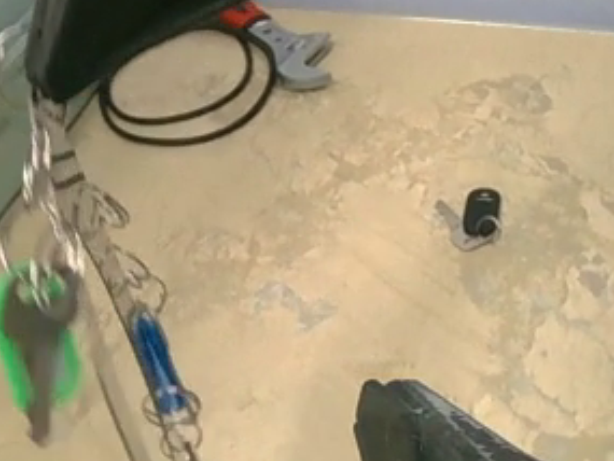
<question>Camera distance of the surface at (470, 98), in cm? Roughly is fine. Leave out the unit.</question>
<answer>74</answer>
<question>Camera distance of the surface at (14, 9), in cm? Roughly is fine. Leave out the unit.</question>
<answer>70</answer>
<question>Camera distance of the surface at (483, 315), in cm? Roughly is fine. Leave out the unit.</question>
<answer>57</answer>
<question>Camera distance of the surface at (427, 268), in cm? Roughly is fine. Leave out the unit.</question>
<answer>61</answer>
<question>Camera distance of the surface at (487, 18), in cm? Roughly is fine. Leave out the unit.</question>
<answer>87</answer>
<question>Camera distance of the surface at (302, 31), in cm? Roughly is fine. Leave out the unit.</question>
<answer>85</answer>
